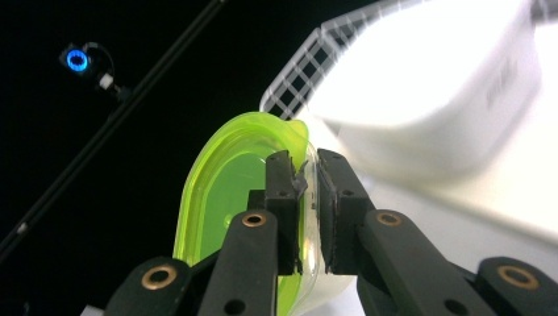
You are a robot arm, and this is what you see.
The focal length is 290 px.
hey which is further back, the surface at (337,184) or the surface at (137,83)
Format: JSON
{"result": "surface at (137,83)"}
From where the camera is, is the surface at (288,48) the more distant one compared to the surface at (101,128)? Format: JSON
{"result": true}
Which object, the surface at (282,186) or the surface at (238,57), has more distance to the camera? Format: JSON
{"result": "surface at (238,57)"}
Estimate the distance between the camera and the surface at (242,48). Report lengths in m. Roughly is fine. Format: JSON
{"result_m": 1.01}
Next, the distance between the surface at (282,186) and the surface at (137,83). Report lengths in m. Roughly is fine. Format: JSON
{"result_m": 1.01}
